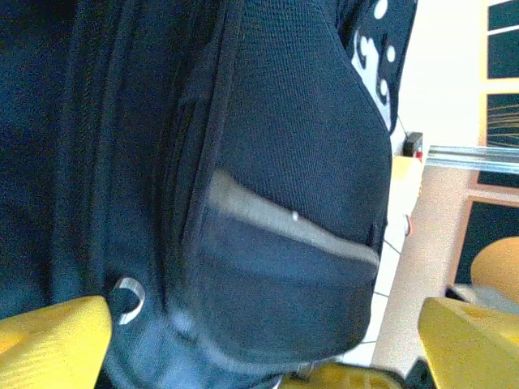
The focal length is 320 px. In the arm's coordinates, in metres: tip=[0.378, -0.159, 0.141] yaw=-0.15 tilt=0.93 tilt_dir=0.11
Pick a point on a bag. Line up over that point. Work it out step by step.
Bag: at (224, 157)
Going straight down, the gripper lands at: (181, 275)
Error right in the image ≈ 0.021 m
Error up in the image ≈ 0.041 m
Image right, in the arm's axes = (cos(yaw), sin(yaw)) = (cos(-0.15), sin(-0.15)) = (0.989, -0.149)
Image up, in the arm's axes = (-sin(yaw), cos(yaw)) = (0.149, 0.989)
Move = error right × image right + error up × image up = 0.021 × (0.989, -0.149) + 0.041 × (0.149, 0.989) = (0.027, 0.037) m
Goal = tip + move = (0.378, -0.159) + (0.027, 0.037) = (0.405, -0.122) m
Distance to move = √(0.027² + 0.037²) = 0.046 m
Already lined up (within 0.02 m)? 0.046 ≥ 0.02, so no
